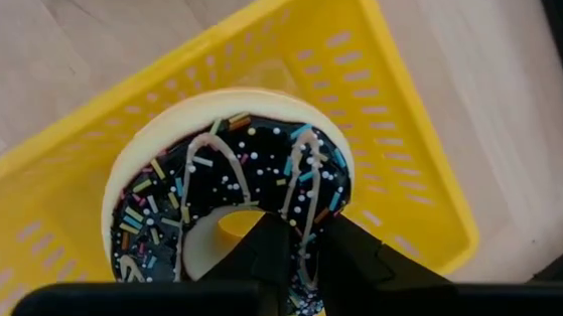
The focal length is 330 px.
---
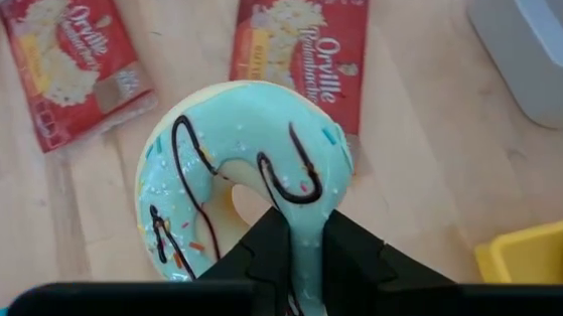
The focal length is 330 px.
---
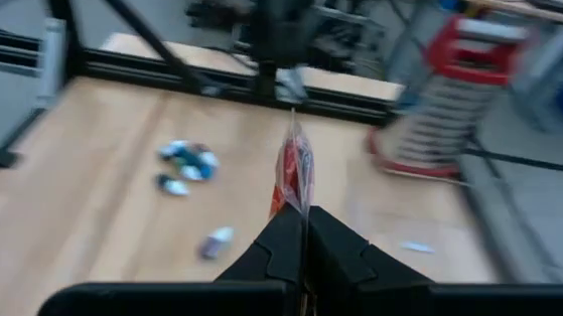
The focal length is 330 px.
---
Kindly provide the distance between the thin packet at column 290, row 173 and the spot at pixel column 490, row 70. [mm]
480 mm.
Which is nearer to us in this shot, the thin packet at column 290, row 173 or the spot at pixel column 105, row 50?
The thin packet at column 290, row 173.
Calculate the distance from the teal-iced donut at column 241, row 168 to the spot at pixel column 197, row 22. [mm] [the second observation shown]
230 mm.
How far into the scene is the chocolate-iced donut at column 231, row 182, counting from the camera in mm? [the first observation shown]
87 mm.
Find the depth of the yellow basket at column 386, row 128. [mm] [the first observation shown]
129 mm.
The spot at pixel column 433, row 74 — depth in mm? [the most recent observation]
475 mm.
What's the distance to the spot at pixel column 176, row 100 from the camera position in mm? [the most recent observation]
620 mm.
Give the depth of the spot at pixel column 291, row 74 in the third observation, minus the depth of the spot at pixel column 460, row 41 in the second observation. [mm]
434 mm.
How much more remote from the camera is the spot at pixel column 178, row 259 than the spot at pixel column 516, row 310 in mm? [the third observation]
363 mm.
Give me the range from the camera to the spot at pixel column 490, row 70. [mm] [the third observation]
470 mm.
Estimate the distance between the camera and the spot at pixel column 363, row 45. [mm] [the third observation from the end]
113 mm.
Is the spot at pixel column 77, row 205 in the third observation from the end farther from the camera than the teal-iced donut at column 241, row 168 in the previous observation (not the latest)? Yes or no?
Yes.
